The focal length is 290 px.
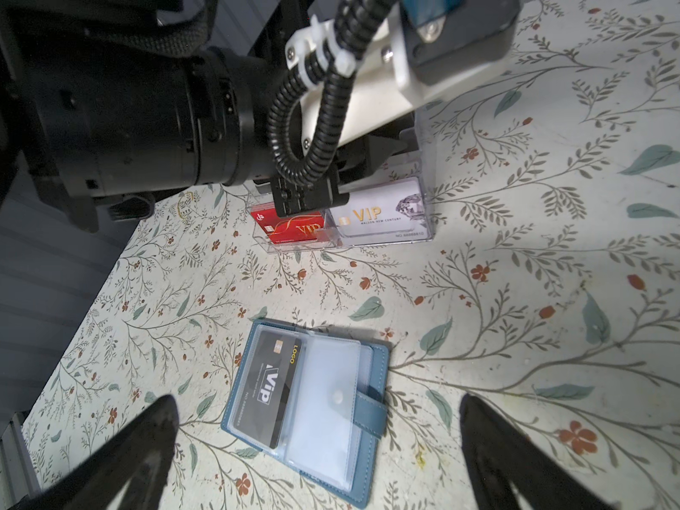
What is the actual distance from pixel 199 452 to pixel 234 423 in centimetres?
6.0

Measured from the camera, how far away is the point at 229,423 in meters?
0.274

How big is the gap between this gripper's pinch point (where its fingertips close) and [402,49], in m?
0.121

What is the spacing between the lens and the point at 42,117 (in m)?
0.087

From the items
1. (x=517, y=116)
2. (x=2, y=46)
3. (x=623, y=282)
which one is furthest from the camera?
(x=517, y=116)

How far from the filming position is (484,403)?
90 millimetres

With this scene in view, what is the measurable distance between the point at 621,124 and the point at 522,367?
191 mm

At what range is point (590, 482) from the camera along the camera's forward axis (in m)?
0.168

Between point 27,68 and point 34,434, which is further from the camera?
point 34,434

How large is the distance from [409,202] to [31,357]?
0.722 metres

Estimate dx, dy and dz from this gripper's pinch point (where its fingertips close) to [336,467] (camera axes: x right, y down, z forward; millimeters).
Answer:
(5, 98, 119)

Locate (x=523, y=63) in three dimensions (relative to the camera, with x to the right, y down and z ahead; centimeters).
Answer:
(18.1, -17.9, 29.6)

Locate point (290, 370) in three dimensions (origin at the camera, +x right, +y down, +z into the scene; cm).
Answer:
(-4.7, 9.9, 26.1)

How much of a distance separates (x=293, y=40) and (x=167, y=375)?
0.378 metres

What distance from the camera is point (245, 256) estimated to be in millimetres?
372

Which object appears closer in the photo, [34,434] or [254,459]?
[254,459]

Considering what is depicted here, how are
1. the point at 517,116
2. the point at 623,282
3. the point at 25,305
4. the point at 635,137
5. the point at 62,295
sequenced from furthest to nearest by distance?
the point at 62,295, the point at 25,305, the point at 517,116, the point at 635,137, the point at 623,282

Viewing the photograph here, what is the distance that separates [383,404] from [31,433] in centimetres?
60.3

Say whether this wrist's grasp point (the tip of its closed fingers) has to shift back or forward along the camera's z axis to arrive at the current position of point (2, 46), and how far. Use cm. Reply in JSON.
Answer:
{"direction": "back", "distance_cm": 1.7}

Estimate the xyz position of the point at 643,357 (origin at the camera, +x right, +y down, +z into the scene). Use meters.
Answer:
(0.173, 0.054, 0.178)

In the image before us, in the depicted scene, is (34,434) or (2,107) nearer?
(2,107)

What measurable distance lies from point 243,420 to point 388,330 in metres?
0.156

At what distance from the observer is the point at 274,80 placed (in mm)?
136

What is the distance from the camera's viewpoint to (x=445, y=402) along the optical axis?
0.693 ft

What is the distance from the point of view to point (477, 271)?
9.33 inches

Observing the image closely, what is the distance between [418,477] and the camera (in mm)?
201

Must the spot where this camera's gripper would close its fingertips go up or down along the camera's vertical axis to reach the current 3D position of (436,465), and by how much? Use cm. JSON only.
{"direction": "down", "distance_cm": 8.3}
